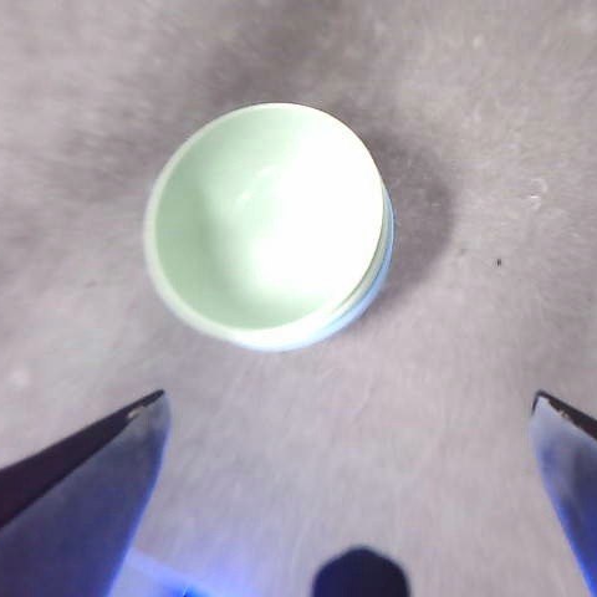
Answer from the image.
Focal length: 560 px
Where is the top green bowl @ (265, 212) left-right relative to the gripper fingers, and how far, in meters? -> It comes to 0.059 meters to the left.
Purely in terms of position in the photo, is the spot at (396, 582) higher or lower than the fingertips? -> In the photo, the spot at (396, 582) appears lower than the fingertips.
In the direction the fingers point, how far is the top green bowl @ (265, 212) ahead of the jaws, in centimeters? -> Approx. 26.4 centimeters.
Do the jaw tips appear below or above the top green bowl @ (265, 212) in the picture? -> The jaw tips appear below the top green bowl @ (265, 212) in the picture.
